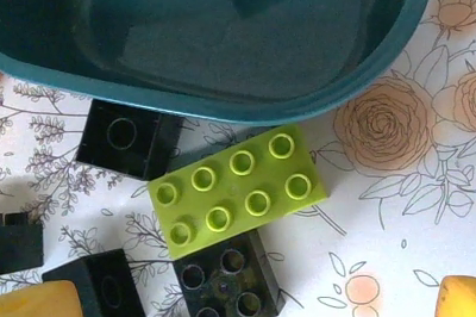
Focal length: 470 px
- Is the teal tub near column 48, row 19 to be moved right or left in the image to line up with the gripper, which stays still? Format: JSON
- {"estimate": "right"}
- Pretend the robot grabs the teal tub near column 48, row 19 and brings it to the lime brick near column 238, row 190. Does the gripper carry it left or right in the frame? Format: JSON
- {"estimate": "right"}
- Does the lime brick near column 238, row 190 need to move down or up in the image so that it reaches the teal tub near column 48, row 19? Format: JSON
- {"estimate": "up"}
